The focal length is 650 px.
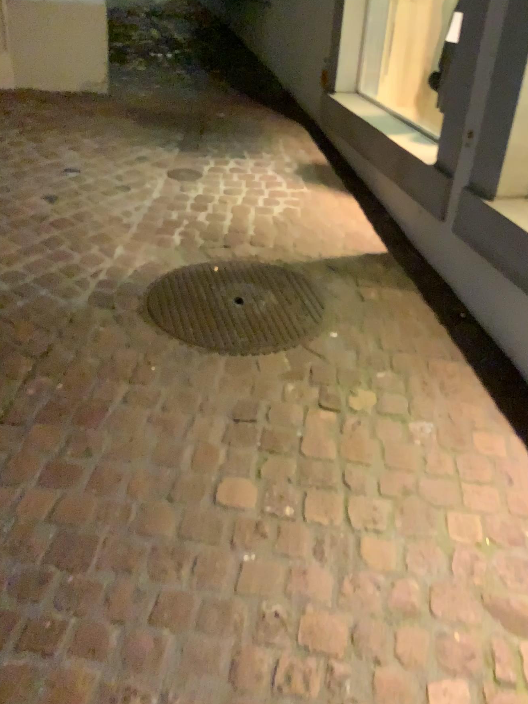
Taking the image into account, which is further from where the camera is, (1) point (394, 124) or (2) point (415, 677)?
(1) point (394, 124)

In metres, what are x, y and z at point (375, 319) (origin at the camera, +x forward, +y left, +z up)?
(2.35, -0.41, 0.12)

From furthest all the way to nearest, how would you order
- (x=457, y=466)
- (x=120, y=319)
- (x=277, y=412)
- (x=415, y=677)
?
(x=120, y=319)
(x=277, y=412)
(x=457, y=466)
(x=415, y=677)

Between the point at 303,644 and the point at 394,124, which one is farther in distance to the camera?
the point at 394,124

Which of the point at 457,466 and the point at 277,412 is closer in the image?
the point at 457,466

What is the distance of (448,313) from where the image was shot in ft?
7.91

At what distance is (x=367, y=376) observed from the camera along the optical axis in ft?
6.75

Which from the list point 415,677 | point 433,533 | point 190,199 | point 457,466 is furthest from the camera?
point 190,199

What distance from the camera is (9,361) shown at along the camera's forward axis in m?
2.03

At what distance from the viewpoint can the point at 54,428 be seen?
180cm

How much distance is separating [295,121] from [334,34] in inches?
30.5

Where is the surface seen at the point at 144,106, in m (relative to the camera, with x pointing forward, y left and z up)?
(4.46, 0.83, 1.71)

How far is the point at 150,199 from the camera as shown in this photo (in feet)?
10.3

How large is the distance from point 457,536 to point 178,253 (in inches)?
65.8

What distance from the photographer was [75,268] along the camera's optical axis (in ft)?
8.34

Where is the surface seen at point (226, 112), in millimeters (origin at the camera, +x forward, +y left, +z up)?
(4566, 272, 1713)

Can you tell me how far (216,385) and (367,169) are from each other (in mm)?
1837

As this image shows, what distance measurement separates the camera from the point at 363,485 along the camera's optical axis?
66.0 inches

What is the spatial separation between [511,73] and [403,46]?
2.03 meters

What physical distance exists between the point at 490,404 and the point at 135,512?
111 centimetres

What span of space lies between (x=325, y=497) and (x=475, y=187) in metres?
1.35

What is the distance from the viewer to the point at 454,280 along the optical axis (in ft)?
8.20

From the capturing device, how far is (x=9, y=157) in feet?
10.9
